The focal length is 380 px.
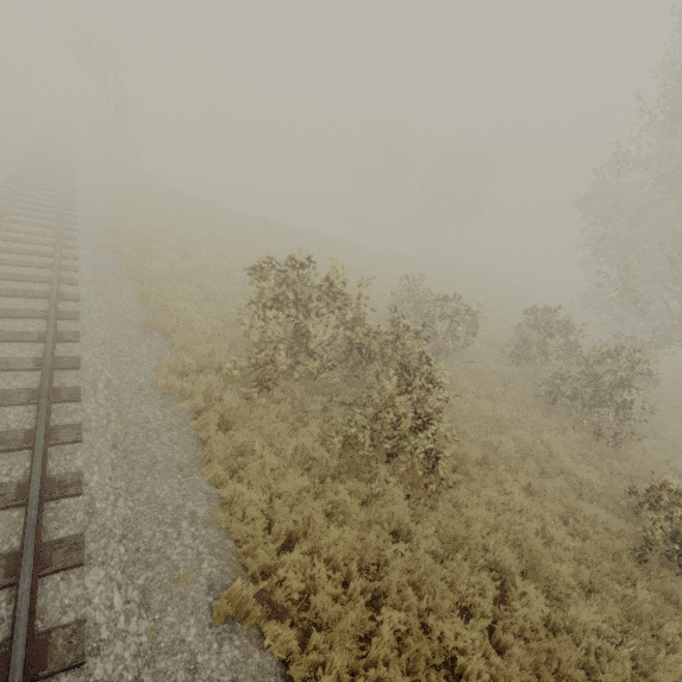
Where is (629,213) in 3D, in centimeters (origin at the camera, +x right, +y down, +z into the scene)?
(1489, -657, 1916)

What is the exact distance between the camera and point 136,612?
164 inches

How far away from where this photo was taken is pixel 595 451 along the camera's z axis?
35.2ft

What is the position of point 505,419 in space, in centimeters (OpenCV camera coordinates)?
(457, 218, 1031)

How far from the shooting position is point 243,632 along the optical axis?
4331 mm

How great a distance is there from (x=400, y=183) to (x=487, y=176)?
560 inches

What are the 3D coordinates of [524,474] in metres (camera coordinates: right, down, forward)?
(4.14, 3.00, 8.33)

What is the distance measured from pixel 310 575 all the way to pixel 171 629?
1952mm

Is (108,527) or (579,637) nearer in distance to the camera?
(108,527)

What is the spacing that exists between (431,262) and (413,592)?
31681 mm

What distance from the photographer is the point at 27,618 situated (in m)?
3.63

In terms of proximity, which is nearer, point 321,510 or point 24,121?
point 321,510

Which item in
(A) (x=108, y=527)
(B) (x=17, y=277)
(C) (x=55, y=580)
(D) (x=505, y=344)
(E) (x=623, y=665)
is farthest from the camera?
(D) (x=505, y=344)

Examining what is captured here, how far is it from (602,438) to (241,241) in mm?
18728

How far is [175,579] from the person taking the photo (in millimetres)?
4612

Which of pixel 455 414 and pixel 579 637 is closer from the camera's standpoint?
pixel 579 637

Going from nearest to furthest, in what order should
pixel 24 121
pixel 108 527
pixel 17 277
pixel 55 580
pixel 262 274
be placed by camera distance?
pixel 55 580, pixel 108 527, pixel 262 274, pixel 17 277, pixel 24 121

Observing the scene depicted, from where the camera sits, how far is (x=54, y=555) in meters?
4.33
